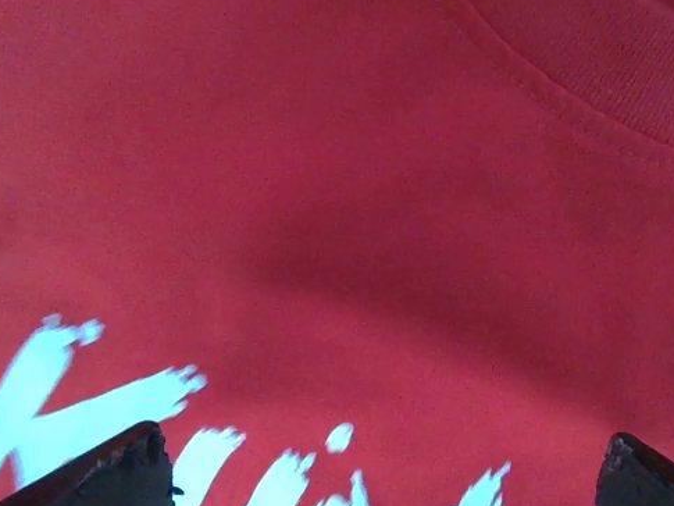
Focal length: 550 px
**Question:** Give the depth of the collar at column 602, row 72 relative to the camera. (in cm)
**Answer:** Somewhere near 9.5 cm.

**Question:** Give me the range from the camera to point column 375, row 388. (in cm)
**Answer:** 11.0 cm or so.

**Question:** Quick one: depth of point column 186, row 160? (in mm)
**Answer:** About 107 mm.

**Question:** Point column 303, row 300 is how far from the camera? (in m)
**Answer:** About 0.108 m.

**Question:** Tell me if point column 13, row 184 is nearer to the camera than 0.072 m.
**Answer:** No.

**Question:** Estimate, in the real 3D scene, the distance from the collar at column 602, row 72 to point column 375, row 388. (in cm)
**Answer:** That's roughly 7.4 cm.

